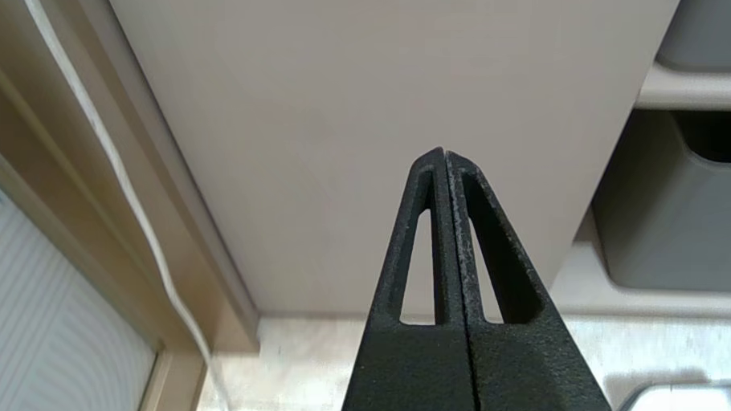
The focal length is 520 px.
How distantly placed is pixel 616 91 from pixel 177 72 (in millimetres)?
354

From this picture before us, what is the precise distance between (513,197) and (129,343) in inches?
18.14

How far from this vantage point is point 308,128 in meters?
0.470

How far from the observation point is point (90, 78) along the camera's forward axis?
37.7 cm

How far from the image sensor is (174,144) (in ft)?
1.653

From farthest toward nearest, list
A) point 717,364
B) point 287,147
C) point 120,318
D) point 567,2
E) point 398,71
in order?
point 717,364 → point 120,318 → point 287,147 → point 398,71 → point 567,2

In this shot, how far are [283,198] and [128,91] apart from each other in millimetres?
192

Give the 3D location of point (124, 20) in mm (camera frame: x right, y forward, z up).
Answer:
(-175, 389, 135)

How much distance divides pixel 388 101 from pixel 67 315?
354mm

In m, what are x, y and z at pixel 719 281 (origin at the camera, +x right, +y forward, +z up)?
(0.494, 0.701, -0.107)

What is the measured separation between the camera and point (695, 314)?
0.743 meters

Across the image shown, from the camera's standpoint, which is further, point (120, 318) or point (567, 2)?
point (120, 318)

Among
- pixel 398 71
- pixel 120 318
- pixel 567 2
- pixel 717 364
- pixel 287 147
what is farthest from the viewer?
pixel 717 364

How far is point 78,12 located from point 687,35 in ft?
1.482

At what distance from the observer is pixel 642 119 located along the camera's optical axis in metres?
0.614

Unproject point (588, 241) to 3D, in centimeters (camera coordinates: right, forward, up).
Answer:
(35.0, 80.5, -5.6)

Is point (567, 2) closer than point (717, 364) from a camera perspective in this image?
Yes

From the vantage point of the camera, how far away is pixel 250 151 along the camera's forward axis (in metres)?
0.502

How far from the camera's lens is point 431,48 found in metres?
0.388

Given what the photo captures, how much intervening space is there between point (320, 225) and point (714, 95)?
40.7cm

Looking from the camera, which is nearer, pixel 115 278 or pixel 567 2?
pixel 567 2

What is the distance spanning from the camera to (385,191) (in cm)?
53.8

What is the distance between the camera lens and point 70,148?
439 mm
